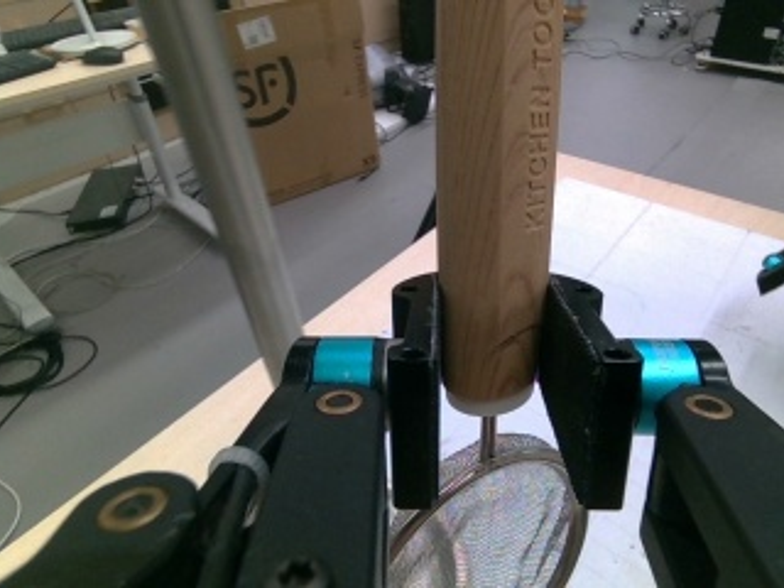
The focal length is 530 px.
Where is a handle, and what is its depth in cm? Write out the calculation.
Pixel: (496, 182)
Opposite edges: (439, 207), (552, 207)
Span in the image = 552 - 439 = 113 px
Actual span: about 1.9 cm
Depth = focal length * actual span / span in the image = 530 * 1.9 / 113 = 8.9 cm
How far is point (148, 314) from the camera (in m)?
1.480
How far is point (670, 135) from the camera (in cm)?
240.6
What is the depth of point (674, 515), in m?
0.070
